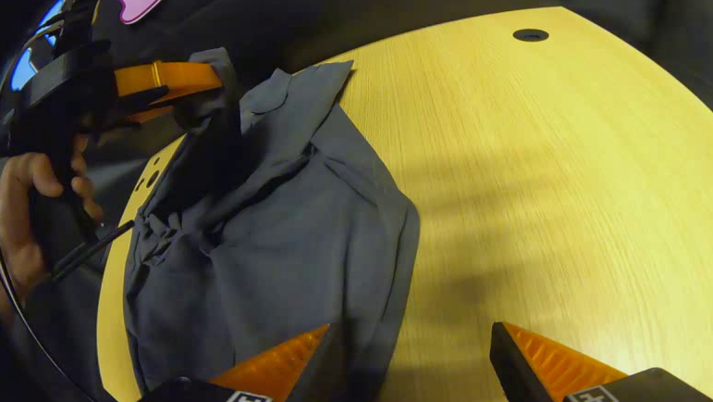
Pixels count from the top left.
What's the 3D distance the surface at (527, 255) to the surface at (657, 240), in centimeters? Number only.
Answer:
10.0
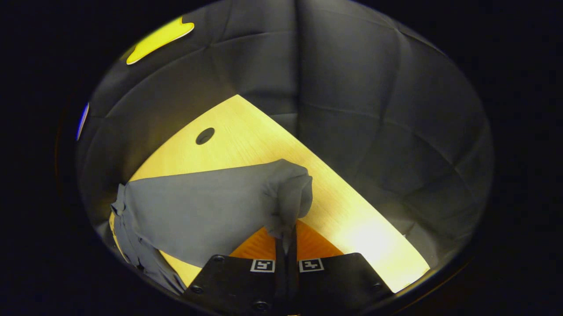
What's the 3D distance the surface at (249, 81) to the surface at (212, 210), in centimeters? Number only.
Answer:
38.1
